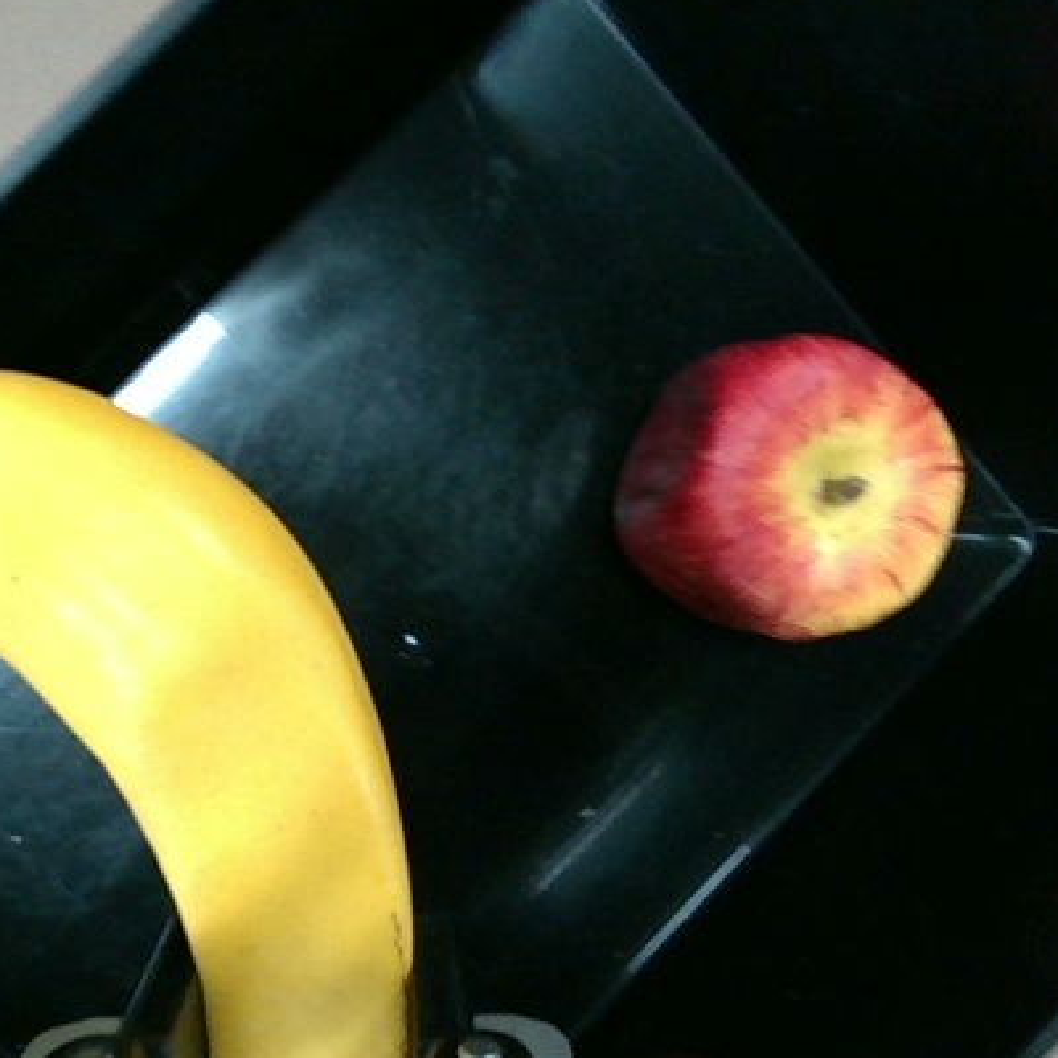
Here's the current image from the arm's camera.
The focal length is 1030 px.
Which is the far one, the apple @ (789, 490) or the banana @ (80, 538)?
The apple is the farther one.
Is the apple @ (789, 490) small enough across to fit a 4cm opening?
Nope.
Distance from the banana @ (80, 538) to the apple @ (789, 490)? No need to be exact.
Roughly 6in.
